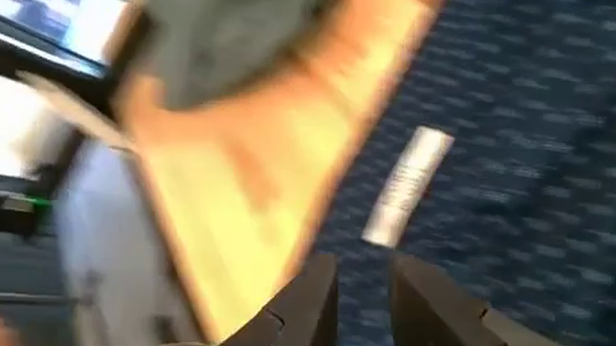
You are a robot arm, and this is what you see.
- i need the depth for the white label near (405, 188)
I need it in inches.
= 11.3
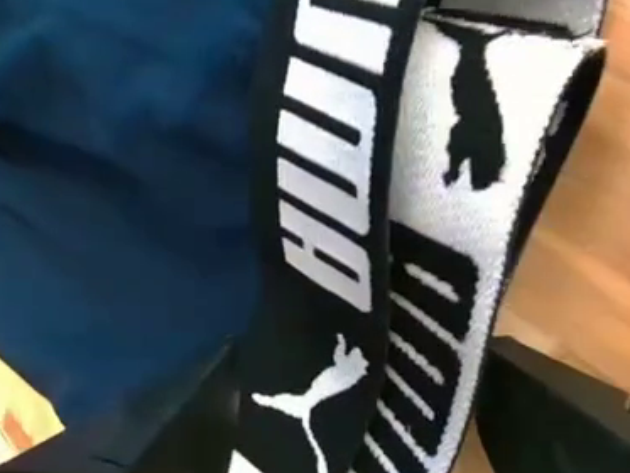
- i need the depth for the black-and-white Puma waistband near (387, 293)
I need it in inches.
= 3.6
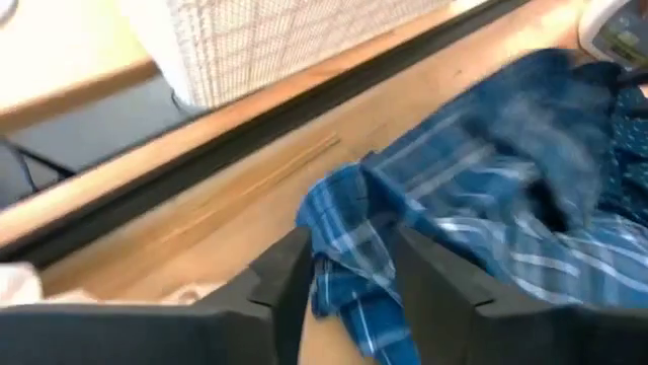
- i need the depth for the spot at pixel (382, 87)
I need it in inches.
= 12.3
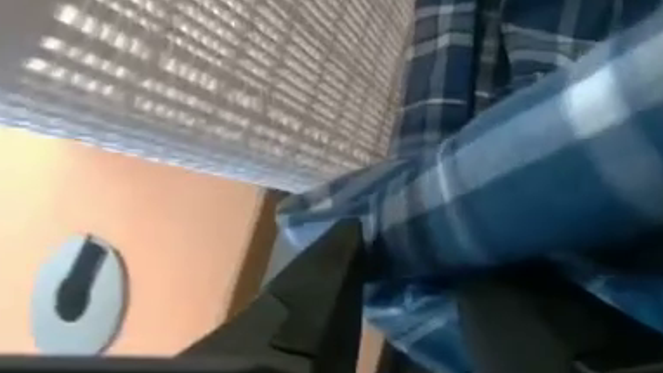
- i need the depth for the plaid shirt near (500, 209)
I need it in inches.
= 3.0
